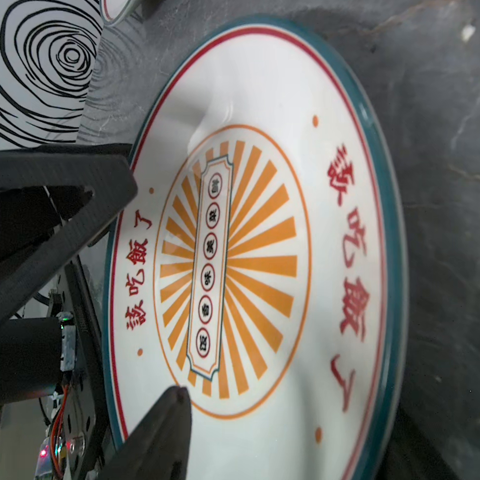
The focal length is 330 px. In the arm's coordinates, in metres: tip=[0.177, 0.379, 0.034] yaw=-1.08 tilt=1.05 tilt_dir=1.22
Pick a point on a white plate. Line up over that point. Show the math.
White plate: pixel (260, 146)
Where the gripper would land: (299, 391)
Gap right in the picture ≈ -0.018 m
Gap up in the picture ≈ 0.082 m
Picture right, in the arm's axes = (cos(yaw), sin(yaw)) = (cos(-1.08), sin(-1.08)) = (0.471, -0.882)
Picture up, in the arm's axes = (-sin(yaw), cos(yaw)) = (0.882, 0.471)
Move = gap right * picture right + gap up * picture up = -0.018 * (0.471, -0.882) + 0.082 * (0.882, 0.471) = (0.064, 0.054) m
New position = tip + move = (0.177, 0.379) + (0.064, 0.054) = (0.241, 0.433) m
Length of the move = sqrt(0.064^2 + 0.054^2) = 0.084 m
Lined up already (within 0.02 m)? 0.084 >= 0.02, so no
